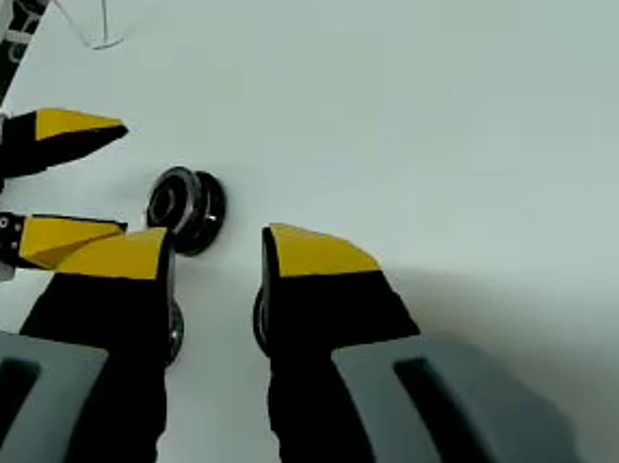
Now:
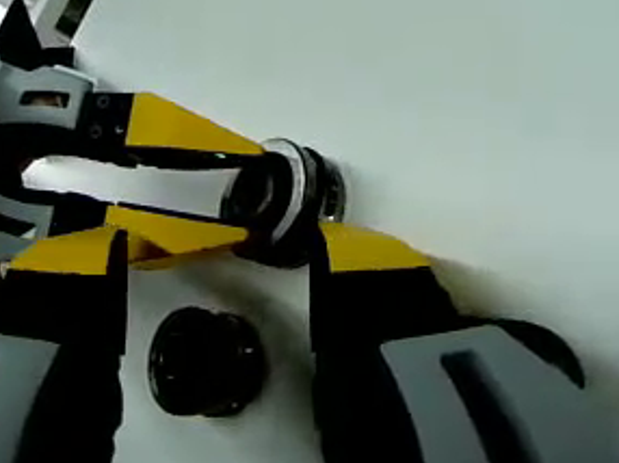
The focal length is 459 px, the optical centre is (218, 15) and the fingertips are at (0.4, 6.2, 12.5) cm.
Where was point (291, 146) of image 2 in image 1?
[187, 173]
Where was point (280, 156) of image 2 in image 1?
[179, 178]
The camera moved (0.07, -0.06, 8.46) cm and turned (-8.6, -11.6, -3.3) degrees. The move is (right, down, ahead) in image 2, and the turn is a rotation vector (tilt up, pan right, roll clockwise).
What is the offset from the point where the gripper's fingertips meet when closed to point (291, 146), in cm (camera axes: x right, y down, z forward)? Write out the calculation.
Match in image 1: (187, 173)
Lens distortion: too large to triangulate
Depth ≈ 13.7 cm
Right of the camera = (x - centre x) · depth / focal length = (291 - 218) · 13.7 / 459 = 2.2 cm
Down from the camera = (y - centre y) · depth / focal length = (146 - 15) · 13.7 / 459 = 3.9 cm
From the fingertips = (right, down, depth) - fingertips = (2.2, 3.9, 13.7) - (0.4, 6.2, 12.5) = (1.8, -2.3, 1.2) cm
Between the fingers? no
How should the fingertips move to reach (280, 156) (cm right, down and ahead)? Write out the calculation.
Match in image 1: (179, 178)
Lens distortion: too large to triangulate
Depth ≈ 13.7 cm
Right of the camera ≈ 1.9 cm
Down from the camera ≈ 4.4 cm
From the fingertips = (right, down, depth) - fingertips = (1.9, 4.4, 13.7) - (0.4, 6.2, 12.5) = (1.5, -1.8, 1.2) cm
Between the fingers? maybe
